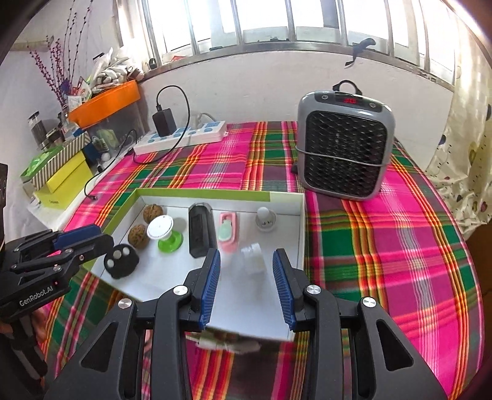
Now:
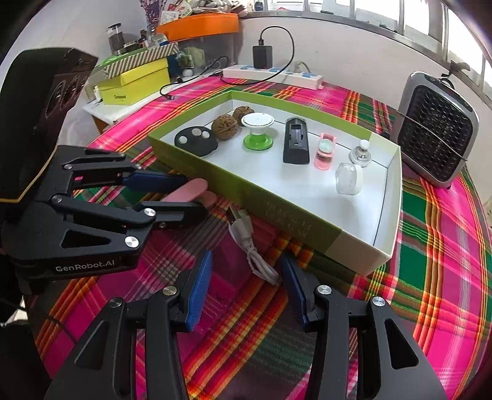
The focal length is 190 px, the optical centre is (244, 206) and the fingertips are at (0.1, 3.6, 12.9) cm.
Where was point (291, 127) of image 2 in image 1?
[192, 219]
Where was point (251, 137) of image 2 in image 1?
[162, 242]
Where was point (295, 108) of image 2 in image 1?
[194, 192]
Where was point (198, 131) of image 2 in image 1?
[118, 253]
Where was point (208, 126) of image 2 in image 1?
[125, 240]
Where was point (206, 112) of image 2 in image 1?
[121, 221]
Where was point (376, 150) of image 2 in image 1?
[281, 206]
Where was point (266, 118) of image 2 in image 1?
[166, 222]
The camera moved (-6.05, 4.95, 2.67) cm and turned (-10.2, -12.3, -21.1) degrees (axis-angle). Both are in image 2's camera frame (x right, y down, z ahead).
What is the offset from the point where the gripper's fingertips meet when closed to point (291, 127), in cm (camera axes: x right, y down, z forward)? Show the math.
Same point in image 1: (192, 219)
Lens distortion: too large to triangulate
Depth: about 18.7 cm
Right of the camera: about 5.1 cm
Down from the camera: about -8.5 cm
Offset = (right, down, depth) - fingertips = (5.1, -8.5, 18.7) - (0.1, 3.6, 12.9) = (5.0, -12.1, 5.8) cm
Would the fingertips close on that exact spot? no
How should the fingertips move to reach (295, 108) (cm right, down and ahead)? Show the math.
Same point in image 1: (194, 192)
Lens distortion: too large to triangulate
Depth: about 20.5 cm
Right of the camera: about 6.3 cm
Down from the camera: about -12.0 cm
Offset = (right, down, depth) - fingertips = (6.3, -12.0, 20.5) - (0.1, 3.6, 12.9) = (6.2, -15.6, 7.6) cm
Would the fingertips close on that exact spot? no
